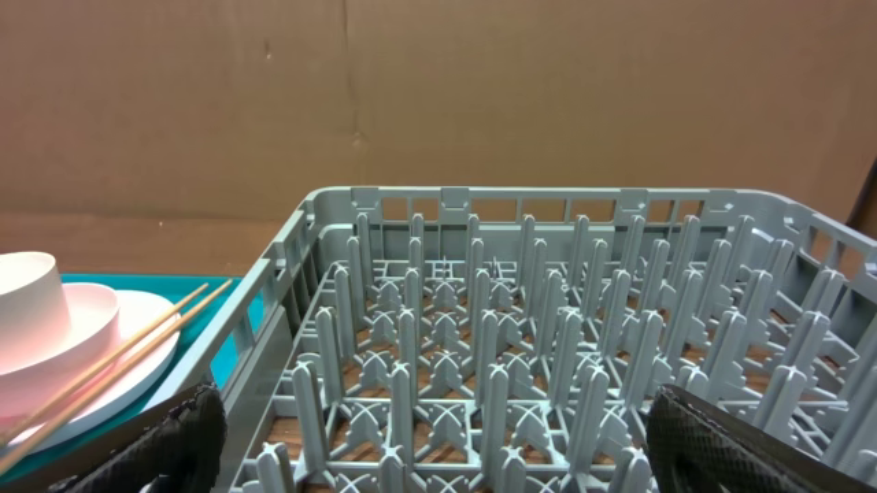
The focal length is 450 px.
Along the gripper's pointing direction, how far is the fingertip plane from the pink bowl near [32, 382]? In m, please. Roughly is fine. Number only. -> 0.15
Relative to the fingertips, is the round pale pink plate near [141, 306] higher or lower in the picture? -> higher
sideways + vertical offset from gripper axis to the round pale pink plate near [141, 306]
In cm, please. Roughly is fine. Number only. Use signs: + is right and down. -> -26, 14
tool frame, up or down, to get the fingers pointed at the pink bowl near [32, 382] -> down
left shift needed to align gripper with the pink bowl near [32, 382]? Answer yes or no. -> yes
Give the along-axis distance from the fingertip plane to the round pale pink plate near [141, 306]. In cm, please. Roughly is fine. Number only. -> 26
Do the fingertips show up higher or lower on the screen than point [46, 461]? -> higher
